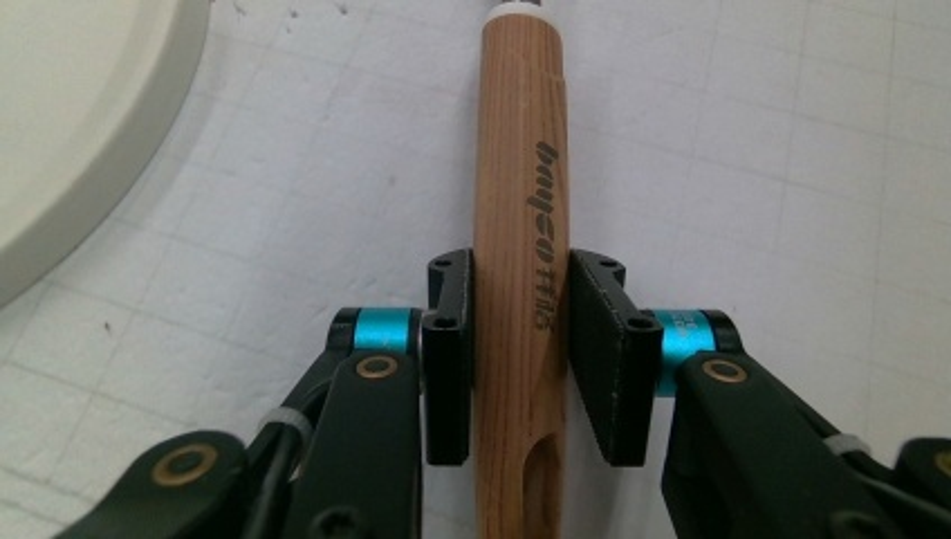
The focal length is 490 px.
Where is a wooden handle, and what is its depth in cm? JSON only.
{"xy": [521, 169], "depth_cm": 9.1}
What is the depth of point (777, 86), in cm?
13.2
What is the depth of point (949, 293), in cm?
11.5
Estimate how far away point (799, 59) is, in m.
0.134
